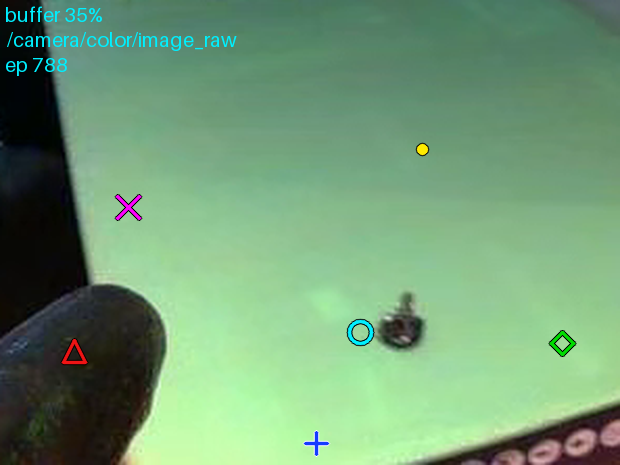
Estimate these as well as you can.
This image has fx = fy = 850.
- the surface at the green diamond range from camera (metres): 0.394
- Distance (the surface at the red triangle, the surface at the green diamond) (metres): 0.344
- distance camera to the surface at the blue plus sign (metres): 0.354
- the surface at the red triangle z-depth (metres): 0.084
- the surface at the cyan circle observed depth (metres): 0.405
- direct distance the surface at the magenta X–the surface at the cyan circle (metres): 0.171
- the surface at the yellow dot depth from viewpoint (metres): 0.539
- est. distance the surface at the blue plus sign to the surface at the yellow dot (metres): 0.243
